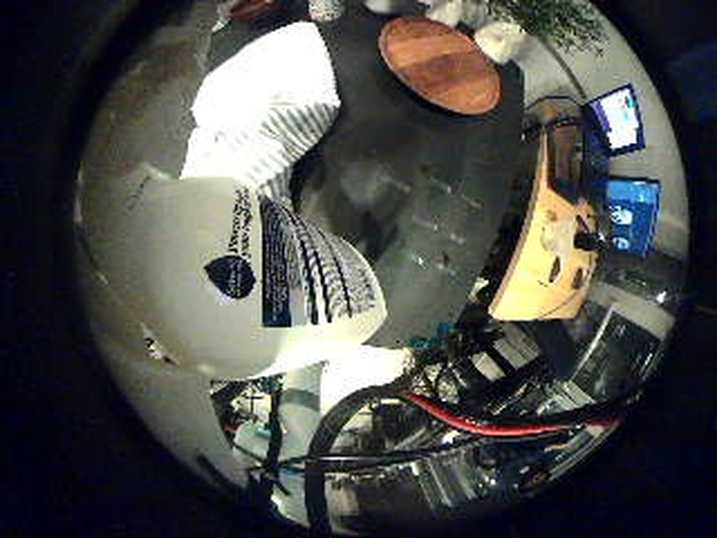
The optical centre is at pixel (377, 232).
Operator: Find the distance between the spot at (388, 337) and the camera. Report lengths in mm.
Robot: Looks like 316 millimeters.
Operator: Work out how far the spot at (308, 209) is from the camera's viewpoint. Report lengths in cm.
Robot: Roughly 25.5 centimeters.
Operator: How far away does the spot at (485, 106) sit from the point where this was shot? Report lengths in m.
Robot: Maybe 0.241 meters.
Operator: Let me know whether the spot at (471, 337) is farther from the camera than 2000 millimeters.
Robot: no
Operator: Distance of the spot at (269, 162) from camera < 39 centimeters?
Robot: yes
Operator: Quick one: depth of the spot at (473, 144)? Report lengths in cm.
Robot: 29.0 centimeters or so.
